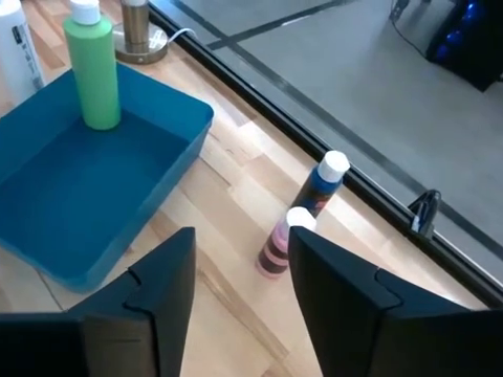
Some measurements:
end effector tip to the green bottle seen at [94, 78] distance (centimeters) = 35
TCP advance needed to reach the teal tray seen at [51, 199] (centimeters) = 26
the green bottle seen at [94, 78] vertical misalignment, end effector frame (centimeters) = up: 3
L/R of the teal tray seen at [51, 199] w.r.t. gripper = left
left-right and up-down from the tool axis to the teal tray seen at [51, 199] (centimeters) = left: 20, then down: 9
